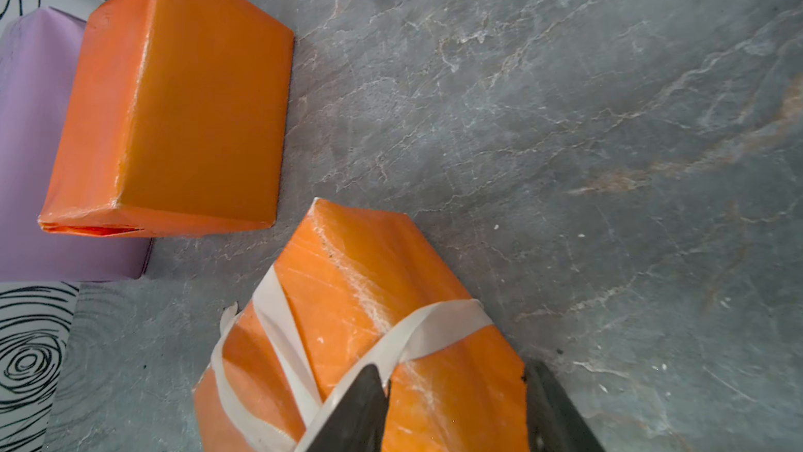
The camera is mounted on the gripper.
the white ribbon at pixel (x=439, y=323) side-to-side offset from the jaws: left 0.6 centimeters
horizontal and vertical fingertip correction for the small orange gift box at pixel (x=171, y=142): left 19.3 centimeters and up 0.5 centimeters
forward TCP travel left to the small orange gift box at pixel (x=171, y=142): 15.8 centimeters
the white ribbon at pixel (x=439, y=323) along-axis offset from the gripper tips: 3.6 centimeters
